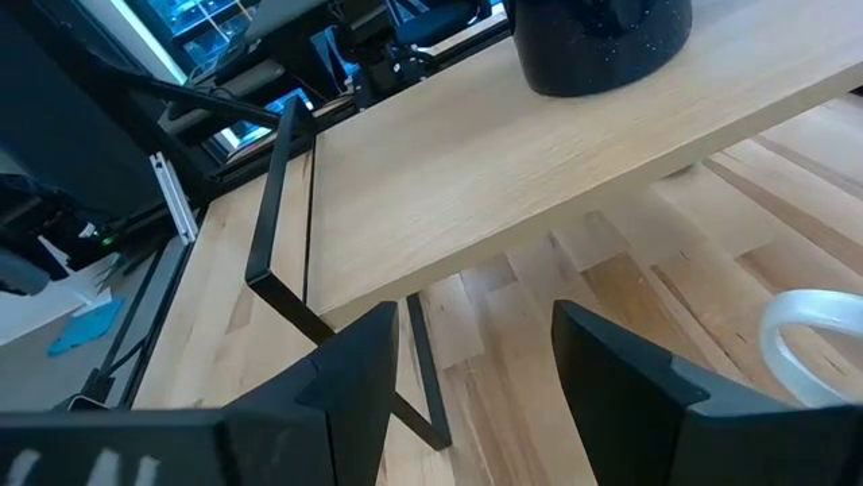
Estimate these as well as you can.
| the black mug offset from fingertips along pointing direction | 13.4 cm. |
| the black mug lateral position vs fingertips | Right by 6.2 cm. |
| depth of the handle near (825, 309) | 15.4 cm. |
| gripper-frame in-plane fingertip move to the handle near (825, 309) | Right by 12.7 cm, down by 2.1 cm. |
